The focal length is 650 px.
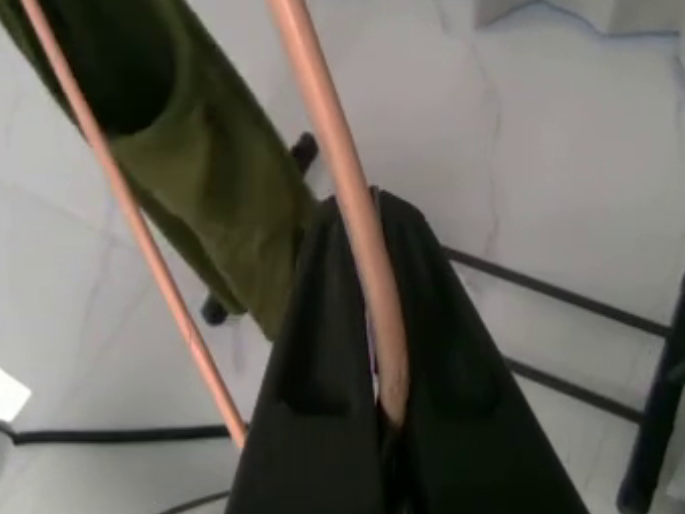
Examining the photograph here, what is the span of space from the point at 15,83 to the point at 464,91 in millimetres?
1053

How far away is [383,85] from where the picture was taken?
1.316m

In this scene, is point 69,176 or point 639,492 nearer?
point 639,492

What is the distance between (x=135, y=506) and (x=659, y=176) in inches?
41.31

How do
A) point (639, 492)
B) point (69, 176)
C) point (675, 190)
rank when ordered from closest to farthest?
1. point (639, 492)
2. point (675, 190)
3. point (69, 176)

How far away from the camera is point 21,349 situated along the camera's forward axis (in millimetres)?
1218

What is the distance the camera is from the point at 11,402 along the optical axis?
46.21 inches

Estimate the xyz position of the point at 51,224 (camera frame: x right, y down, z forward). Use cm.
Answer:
(-61.2, -6.8, 133.8)

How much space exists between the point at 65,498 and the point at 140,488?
133mm

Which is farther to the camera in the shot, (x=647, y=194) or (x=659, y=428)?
(x=647, y=194)

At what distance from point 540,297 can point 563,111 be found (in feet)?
1.211

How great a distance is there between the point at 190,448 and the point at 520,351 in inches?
22.41

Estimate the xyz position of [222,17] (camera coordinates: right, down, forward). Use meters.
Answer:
(-0.275, -0.551, 1.462)

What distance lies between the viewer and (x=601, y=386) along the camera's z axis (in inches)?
40.84

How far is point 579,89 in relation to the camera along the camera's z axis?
1242 millimetres

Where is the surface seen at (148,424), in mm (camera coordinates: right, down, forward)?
(-337, 289, 1125)

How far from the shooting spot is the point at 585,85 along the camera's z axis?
1244mm

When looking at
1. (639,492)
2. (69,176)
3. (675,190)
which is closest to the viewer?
(639,492)

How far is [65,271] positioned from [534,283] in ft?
2.926

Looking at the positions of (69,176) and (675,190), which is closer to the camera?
(675,190)

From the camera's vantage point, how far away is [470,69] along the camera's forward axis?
1.297 metres

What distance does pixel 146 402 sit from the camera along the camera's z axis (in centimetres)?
114.3

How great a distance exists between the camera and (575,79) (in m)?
1.251
